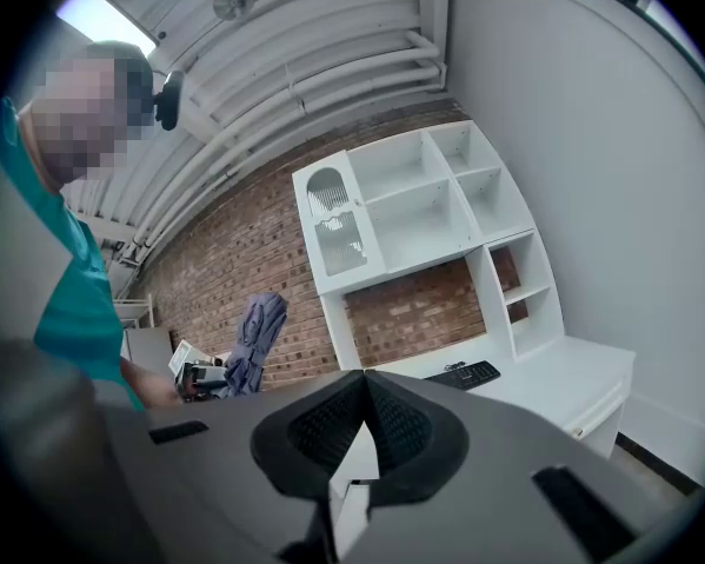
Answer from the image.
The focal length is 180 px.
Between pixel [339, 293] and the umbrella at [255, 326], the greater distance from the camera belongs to pixel [339, 293].
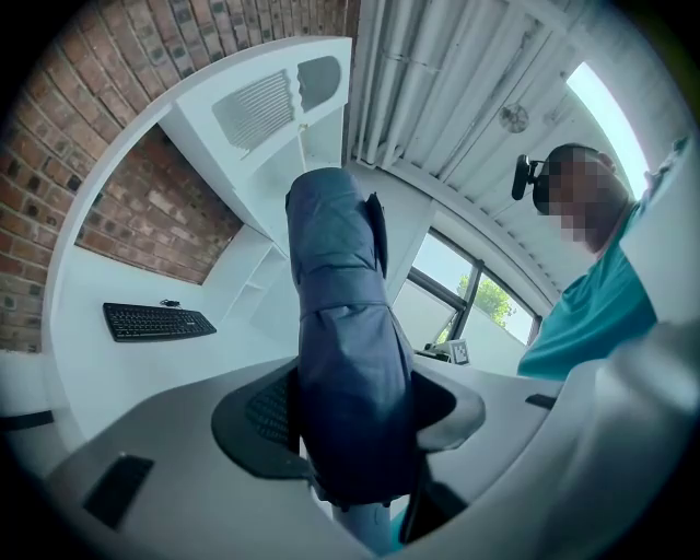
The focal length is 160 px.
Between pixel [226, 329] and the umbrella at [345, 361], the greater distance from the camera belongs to pixel [226, 329].
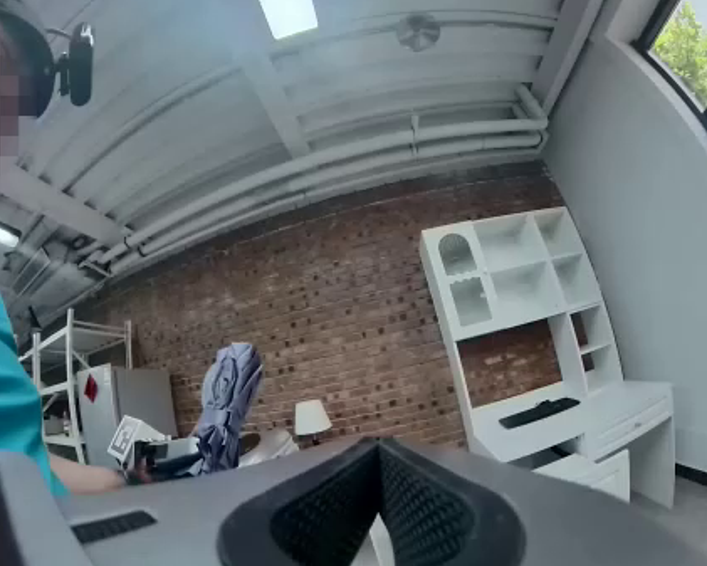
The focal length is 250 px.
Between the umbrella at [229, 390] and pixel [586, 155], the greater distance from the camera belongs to pixel [586, 155].
